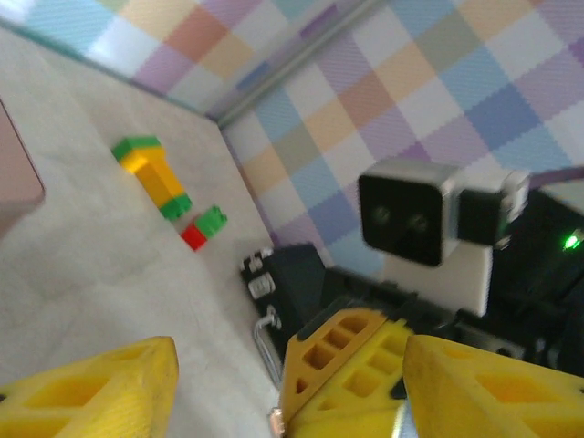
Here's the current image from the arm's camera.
Prompt: How far am I from the yellow-green-red toy block @ (153, 172), measured at the fingertips?
Response: The gap between the jaw tips and the yellow-green-red toy block @ (153, 172) is about 43.9 cm.

Prompt: How far must the arm move sideways so the gripper is aligned with the thin silver shackle @ (265, 350)?
Response: The TCP must translate sideways to align with the thin silver shackle @ (265, 350), by 3.1 cm left.

Prompt: how far do the fingers have to go forward to get to the thin silver shackle @ (265, 350)
Response: Measured along the approach axis, the fingertips are short of the thin silver shackle @ (265, 350) by 31.2 cm.

